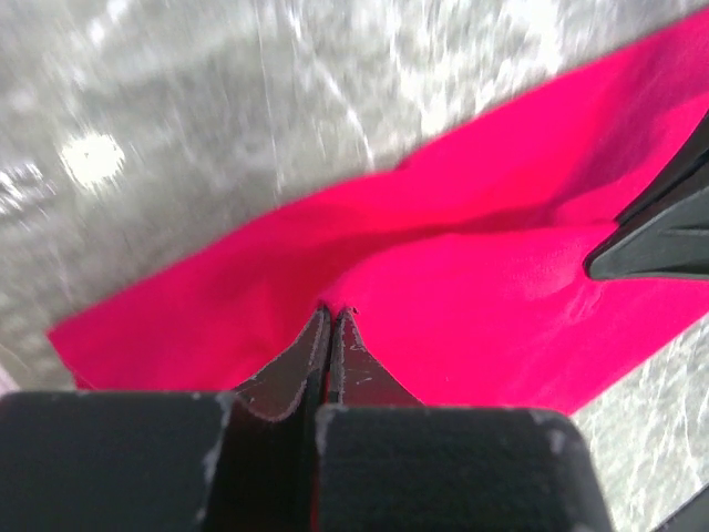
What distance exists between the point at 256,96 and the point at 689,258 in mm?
211

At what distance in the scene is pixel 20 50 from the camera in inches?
5.77

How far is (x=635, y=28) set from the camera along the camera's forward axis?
25.4 cm

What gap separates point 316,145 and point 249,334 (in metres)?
0.091

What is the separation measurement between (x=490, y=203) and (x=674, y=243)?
0.086 metres

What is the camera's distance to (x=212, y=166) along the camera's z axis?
7.13 inches

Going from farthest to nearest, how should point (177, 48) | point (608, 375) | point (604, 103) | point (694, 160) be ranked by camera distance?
point (608, 375) > point (604, 103) > point (694, 160) > point (177, 48)

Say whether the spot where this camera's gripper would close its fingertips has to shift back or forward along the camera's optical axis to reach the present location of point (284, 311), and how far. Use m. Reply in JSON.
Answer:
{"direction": "forward", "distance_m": 0.052}

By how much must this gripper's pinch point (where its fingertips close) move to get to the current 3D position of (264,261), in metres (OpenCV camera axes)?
(-0.034, -0.021, 0.044)

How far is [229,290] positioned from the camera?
0.190 m

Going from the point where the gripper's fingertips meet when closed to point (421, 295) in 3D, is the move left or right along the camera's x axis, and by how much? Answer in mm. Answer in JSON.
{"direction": "right", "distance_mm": 40}

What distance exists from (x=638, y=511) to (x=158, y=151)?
1.674ft

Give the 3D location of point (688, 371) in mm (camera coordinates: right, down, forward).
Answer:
(300, 92, 383)

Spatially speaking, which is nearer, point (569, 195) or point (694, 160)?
point (694, 160)

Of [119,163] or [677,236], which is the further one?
[677,236]

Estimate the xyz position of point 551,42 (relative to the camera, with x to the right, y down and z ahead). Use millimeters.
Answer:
(108, -123, 233)

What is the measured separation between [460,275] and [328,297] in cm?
7.3

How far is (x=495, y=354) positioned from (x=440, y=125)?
13.8 centimetres

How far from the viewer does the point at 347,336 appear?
0.115 m

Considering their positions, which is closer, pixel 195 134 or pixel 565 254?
pixel 195 134

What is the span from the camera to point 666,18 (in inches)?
10.32

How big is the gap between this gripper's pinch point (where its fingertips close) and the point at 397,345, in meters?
0.088

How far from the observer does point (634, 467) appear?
15.27 inches

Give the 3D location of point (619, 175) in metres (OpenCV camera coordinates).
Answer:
(0.166, -0.058, 0.268)

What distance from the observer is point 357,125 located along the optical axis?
202 mm

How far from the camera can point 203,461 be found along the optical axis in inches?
1.27

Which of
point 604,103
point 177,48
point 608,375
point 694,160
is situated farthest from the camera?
point 608,375
